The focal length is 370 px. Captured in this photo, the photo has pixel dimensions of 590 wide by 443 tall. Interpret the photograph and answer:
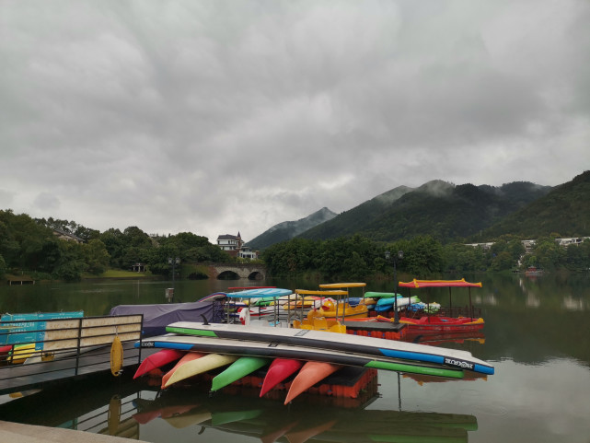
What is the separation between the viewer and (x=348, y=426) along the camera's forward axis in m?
8.34

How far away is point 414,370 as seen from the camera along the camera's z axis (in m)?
9.44

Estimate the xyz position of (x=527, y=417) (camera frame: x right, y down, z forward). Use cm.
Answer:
(555, 467, 893)

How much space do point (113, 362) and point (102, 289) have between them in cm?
5134

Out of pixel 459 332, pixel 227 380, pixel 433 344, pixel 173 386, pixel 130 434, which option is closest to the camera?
pixel 130 434

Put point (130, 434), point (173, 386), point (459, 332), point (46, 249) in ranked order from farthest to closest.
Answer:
point (46, 249), point (459, 332), point (173, 386), point (130, 434)

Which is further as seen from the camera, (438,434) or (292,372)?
(292,372)

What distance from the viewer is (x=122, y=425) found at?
27.9ft

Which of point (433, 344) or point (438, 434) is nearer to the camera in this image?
point (438, 434)

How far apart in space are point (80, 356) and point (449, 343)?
52.6 ft

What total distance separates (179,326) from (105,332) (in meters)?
2.28

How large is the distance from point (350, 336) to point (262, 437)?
441 cm

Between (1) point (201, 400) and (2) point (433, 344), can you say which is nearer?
(1) point (201, 400)

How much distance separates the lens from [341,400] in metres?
9.79

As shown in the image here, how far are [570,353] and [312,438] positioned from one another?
13.9 m

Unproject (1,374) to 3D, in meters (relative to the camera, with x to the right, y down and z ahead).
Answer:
(-7.29, 3.80, 9.31)

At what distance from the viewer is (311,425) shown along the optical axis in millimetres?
8359

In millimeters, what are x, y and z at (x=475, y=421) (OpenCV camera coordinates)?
(4196, 4645, 8719)

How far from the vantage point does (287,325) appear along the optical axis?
18375mm

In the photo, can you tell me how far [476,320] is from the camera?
71.7ft

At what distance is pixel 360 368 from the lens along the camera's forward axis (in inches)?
434

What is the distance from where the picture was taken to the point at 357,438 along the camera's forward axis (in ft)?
25.7

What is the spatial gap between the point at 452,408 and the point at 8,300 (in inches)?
1687
